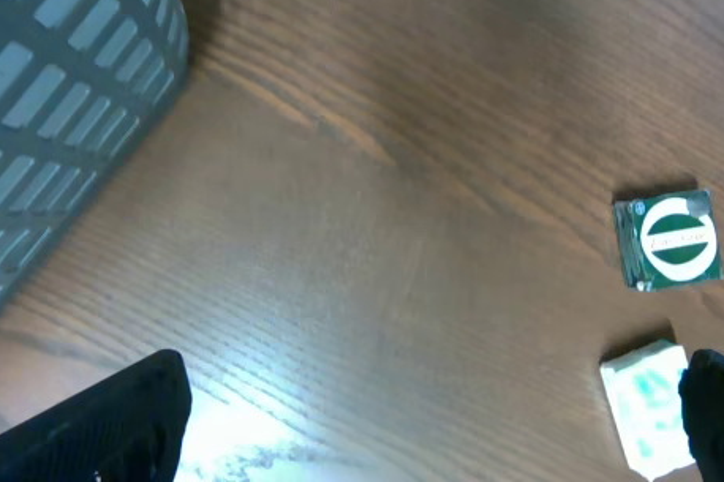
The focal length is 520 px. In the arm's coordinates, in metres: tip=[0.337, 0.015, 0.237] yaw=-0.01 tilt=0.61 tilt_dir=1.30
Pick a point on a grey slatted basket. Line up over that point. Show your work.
Grey slatted basket: at (56, 24)
Spot straight below the gripper: (362, 300)
Offset right in the picture ~ -0.114 m
Offset up in the picture ~ 0.102 m
Picture right, in the arm's axes = (cos(yaw), sin(yaw)) = (cos(-0.01), sin(-0.01)) = (1.000, -0.010)
Picture up, in the arm's axes = (-sin(yaw), cos(yaw)) = (0.010, 1.000)
Move = offset right * picture right + offset up * picture up = -0.114 * (1.000, -0.010) + 0.102 * (0.010, 1.000) = (-0.113, 0.103) m
New position = tip + move = (0.337, 0.015) + (-0.113, 0.103) = (0.224, 0.118) m
Distance to move = sqrt((-0.113)**2 + 0.103**2) = 0.153 m
Lined up already (within 0.02 m)? 0.153 >= 0.02, so no
